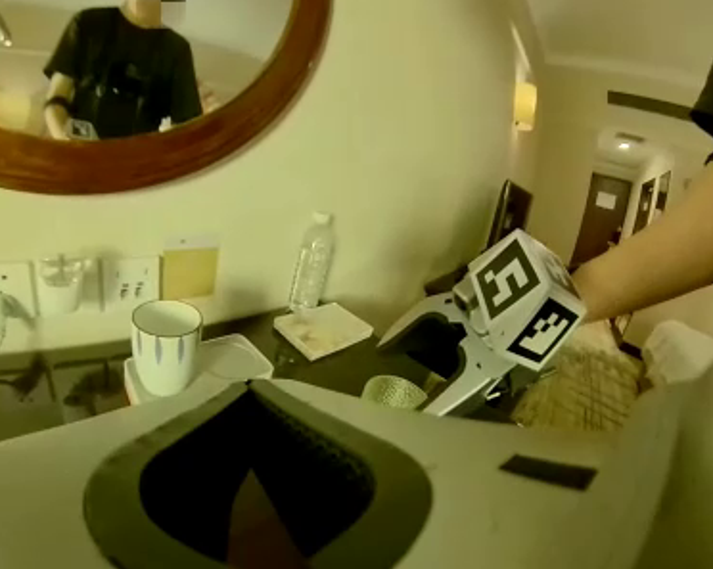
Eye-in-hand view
> What is the distance between the camera and pixel (413, 54)? I need it in cm. Answer in JSON.
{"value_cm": 70.1}
> What is the distance between the camera and pixel (160, 322)? I need it in cm. Answer in JSON.
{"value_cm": 28.1}
> What is the distance between the camera and pixel (48, 318)? I need it in cm. Answer in JSON.
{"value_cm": 26.0}
> What is the distance between the camera and pixel (430, 315)? I need it in cm. Answer in JSON.
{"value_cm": 33.4}
> What is the distance between the camera and pixel (20, 217)? I need it in cm. Answer in JSON.
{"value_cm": 18.7}
